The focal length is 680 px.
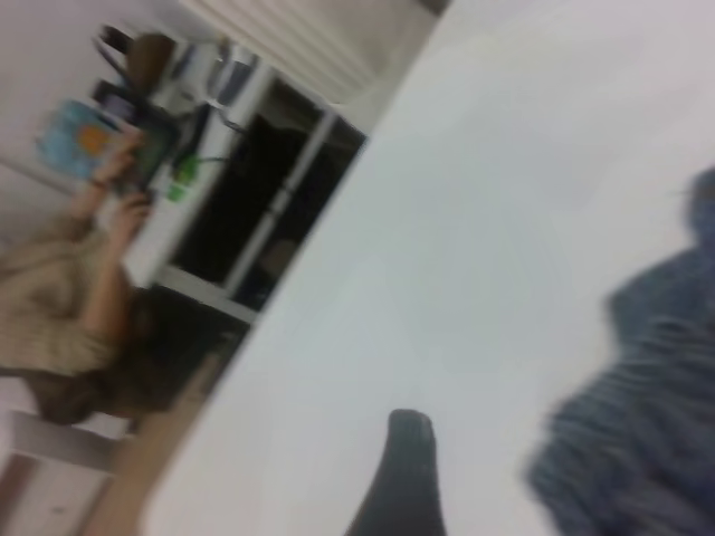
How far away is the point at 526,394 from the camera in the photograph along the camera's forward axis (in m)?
0.37

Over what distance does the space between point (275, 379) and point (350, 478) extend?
0.15 meters

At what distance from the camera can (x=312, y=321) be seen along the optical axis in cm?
57.7

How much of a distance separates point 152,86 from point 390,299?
1.85 metres

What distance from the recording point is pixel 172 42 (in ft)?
6.92

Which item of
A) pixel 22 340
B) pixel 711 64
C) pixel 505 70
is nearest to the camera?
pixel 711 64

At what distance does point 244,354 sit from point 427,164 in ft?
0.83

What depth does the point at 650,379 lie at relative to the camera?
0.31 meters

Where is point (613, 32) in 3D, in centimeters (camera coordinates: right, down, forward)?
(17.3, -16.0, 45.4)

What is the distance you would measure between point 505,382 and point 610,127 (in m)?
0.17

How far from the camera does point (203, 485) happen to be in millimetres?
599

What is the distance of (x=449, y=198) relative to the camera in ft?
1.66

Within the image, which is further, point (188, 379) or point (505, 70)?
point (188, 379)

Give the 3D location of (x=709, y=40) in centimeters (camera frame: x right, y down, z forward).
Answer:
(20.5, -13.4, 39.1)

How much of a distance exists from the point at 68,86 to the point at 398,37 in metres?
2.13

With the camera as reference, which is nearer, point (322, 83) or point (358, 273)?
point (358, 273)

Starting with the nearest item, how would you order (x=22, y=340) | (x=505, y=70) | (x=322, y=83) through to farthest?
1. (x=505, y=70)
2. (x=322, y=83)
3. (x=22, y=340)

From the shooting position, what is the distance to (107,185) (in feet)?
6.95

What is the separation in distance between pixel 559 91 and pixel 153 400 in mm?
1676

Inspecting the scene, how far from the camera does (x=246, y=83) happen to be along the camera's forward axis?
1.51m

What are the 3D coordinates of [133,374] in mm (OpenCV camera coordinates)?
(-592, 272, 1857)

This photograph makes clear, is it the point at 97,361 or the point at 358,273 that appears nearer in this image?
the point at 358,273

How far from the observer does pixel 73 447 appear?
3.00 meters
